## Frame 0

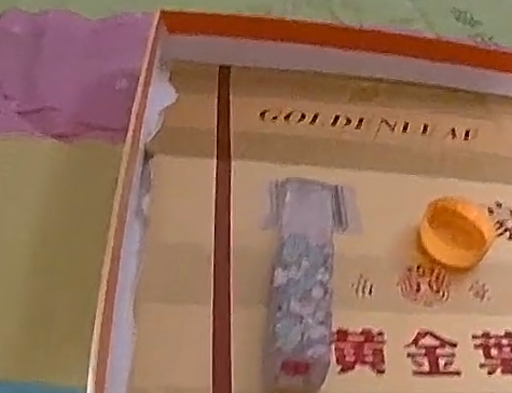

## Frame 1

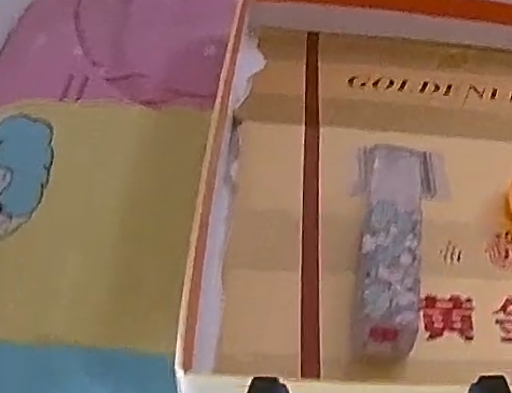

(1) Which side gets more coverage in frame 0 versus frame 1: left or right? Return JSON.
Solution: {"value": "right"}
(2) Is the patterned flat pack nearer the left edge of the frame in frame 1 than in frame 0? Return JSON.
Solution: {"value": "no"}
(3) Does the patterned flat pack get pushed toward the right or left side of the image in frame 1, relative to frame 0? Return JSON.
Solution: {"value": "right"}
